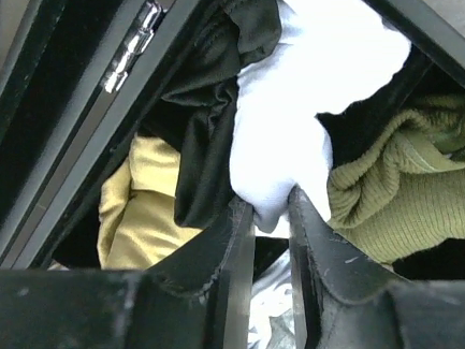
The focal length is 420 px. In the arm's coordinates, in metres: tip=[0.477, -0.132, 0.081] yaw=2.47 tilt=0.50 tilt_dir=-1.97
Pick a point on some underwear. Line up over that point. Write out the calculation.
Underwear: at (296, 81)
Spot straight below the gripper: (270, 199)
Gap right in the picture ≈ 0.009 m
Gap up in the picture ≈ 0.044 m
Picture right, in the arm's axes = (cos(yaw), sin(yaw)) = (cos(2.47), sin(2.47)) = (-0.783, 0.622)
Picture up, in the arm's axes = (-sin(yaw), cos(yaw)) = (-0.622, -0.783)
Move = gap right × picture right + gap up × picture up = 0.009 × (-0.783, 0.622) + 0.044 × (-0.622, -0.783) = (-0.034, -0.029) m
New position = tip + move = (0.477, -0.132) + (-0.034, -0.029) = (0.443, -0.161) m
Length of the move = √((-0.034)² + (-0.029)²) = 0.045 m
Already lined up (within 0.02 m)? 0.045 ≥ 0.02, so no
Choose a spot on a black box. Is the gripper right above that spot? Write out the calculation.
Black box: at (187, 16)
Spot straight below the gripper: (270, 199)
Gap right in the picture ≈ -0.019 m
Gap up in the picture ≈ 0.064 m
Picture right, in the arm's axes = (cos(yaw), sin(yaw)) = (cos(2.47), sin(2.47)) = (-0.783, 0.622)
Picture up, in the arm's axes = (-sin(yaw), cos(yaw)) = (-0.622, -0.783)
Move = gap right × picture right + gap up × picture up = -0.019 × (-0.783, 0.622) + 0.064 × (-0.622, -0.783) = (-0.025, -0.062) m
New position = tip + move = (0.477, -0.132) + (-0.025, -0.062) = (0.452, -0.194) m
Length of the move = √((-0.025)² + (-0.062)²) = 0.067 m
Lined up (within 0.02 m)? 0.067 ≥ 0.02, so no
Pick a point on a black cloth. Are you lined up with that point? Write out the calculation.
Black cloth: at (206, 113)
Spot straight below the gripper: (270, 199)
Gap right in the picture ≈ -0.022 m
Gap up in the picture ≈ 0.031 m
Picture right, in the arm's axes = (cos(yaw), sin(yaw)) = (cos(2.47), sin(2.47)) = (-0.783, 0.622)
Picture up, in the arm's axes = (-sin(yaw), cos(yaw)) = (-0.622, -0.783)
Move = gap right × picture right + gap up × picture up = -0.022 × (-0.783, 0.622) + 0.031 × (-0.622, -0.783) = (-0.002, -0.038) m
New position = tip + move = (0.477, -0.132) + (-0.002, -0.038) = (0.475, -0.170) m
Length of the move = √((-0.002)² + (-0.038)²) = 0.038 m
Lined up (within 0.02 m)? 0.038 ≥ 0.02, so no
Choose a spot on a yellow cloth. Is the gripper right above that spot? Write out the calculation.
Yellow cloth: at (139, 204)
Spot straight below the gripper: (270, 199)
Gap right in the picture ≈ -0.061 m
Gap up in the picture ≈ -0.018 m
Picture right, in the arm's axes = (cos(yaw), sin(yaw)) = (cos(2.47), sin(2.47)) = (-0.783, 0.622)
Picture up, in the arm's axes = (-sin(yaw), cos(yaw)) = (-0.622, -0.783)
Move = gap right × picture right + gap up × picture up = -0.061 × (-0.783, 0.622) + (-0.018) × (-0.622, -0.783) = (0.059, -0.024) m
New position = tip + move = (0.477, -0.132) + (0.059, -0.024) = (0.536, -0.156) m
Length of the move = √(0.059² + (-0.024)²) = 0.064 m
Lined up (within 0.02 m)? 0.064 ≥ 0.02, so no
